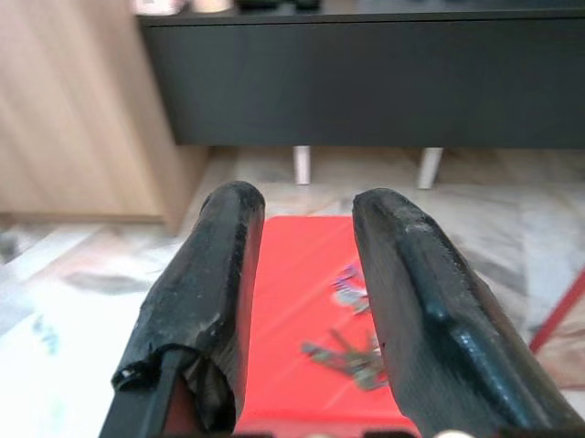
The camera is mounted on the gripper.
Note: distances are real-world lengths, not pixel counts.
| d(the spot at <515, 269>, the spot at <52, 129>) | 118.6 cm |
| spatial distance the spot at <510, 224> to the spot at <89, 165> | 114.9 cm |
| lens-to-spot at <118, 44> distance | 78.4 cm |
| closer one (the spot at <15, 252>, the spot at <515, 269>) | the spot at <515, 269> |
